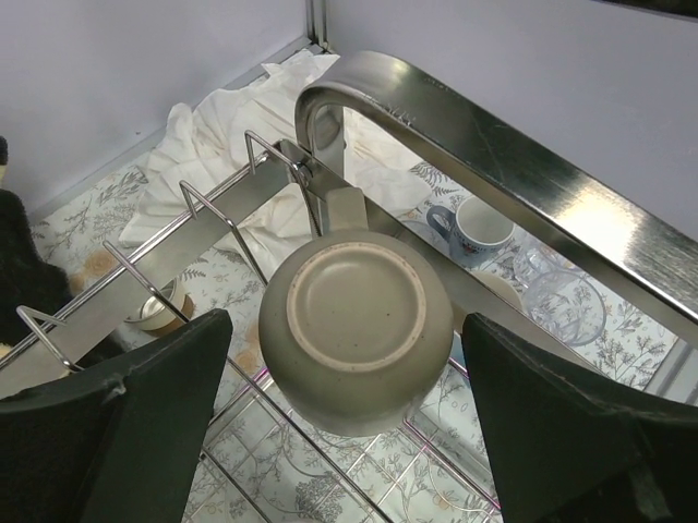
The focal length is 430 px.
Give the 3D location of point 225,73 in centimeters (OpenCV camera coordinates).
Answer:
(-20.6, -31.6, 68.5)

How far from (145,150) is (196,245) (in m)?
0.554

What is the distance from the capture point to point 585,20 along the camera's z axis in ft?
1.469

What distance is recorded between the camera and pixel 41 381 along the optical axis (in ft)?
0.482

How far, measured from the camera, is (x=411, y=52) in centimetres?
64.9

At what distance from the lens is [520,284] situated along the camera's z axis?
54.9 cm

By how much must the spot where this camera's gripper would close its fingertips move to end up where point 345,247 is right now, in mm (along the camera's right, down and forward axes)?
(2, -24, -23)

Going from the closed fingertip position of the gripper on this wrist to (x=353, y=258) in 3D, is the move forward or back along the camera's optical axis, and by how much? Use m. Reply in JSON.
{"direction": "back", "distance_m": 0.024}

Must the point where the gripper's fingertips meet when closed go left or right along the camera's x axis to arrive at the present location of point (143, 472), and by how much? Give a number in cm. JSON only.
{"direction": "left", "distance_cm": 4.1}

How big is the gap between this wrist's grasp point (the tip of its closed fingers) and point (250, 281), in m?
0.412

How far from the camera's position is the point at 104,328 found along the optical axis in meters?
0.155

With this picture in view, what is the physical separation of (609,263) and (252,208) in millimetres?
135

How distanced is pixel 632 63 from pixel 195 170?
516 millimetres

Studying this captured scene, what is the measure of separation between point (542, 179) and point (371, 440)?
419 mm

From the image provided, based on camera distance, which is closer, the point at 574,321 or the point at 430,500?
the point at 430,500

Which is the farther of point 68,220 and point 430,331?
point 68,220

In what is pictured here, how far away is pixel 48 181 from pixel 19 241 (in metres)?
0.218

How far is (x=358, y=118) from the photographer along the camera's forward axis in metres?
0.590

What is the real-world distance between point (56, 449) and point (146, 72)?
2.117 ft

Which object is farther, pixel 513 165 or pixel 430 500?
pixel 430 500

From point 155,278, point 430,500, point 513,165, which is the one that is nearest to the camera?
point 513,165

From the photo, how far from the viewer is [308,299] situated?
0.121 metres

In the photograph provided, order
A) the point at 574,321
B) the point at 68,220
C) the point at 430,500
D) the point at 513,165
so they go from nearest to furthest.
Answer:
the point at 513,165 < the point at 430,500 < the point at 574,321 < the point at 68,220

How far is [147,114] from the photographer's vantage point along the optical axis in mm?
629

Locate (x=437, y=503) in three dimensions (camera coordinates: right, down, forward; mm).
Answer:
(91, 249, 442)

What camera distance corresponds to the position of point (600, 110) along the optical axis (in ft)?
1.640

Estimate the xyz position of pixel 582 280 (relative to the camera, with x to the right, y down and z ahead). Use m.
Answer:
(0.303, 0.017, 0.552)
